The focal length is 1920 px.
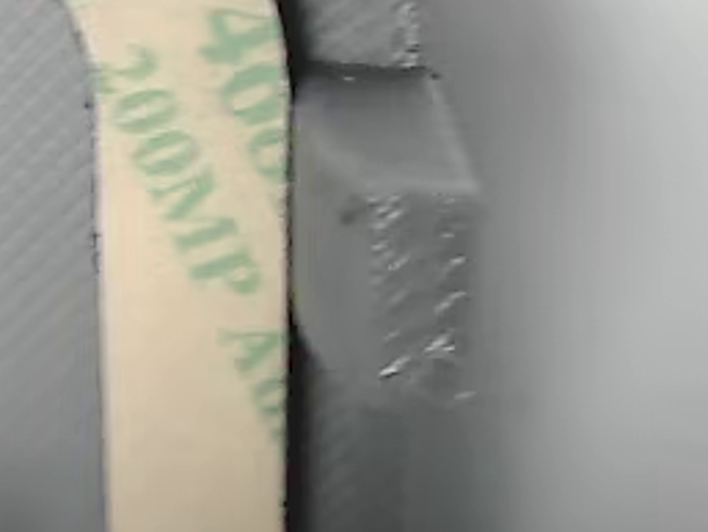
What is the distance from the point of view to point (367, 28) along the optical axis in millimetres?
114

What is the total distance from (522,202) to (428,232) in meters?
0.07

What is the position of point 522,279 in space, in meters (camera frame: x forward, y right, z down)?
(0.173, 0.015, 0.001)

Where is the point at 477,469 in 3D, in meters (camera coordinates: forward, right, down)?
(0.181, 0.012, 0.019)

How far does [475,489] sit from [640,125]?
3.9cm

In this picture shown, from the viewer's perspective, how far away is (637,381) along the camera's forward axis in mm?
178

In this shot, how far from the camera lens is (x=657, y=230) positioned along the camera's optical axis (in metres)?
0.17

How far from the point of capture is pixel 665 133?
6.64 inches

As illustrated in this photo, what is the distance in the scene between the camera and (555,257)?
173 millimetres

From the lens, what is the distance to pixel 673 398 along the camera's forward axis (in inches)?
7.06

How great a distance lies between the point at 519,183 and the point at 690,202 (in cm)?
1.6

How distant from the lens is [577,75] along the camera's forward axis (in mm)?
166

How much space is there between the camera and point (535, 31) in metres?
0.16

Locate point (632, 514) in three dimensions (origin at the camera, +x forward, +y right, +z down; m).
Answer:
(0.184, 0.028, 0.024)

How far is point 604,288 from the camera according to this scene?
0.572 feet
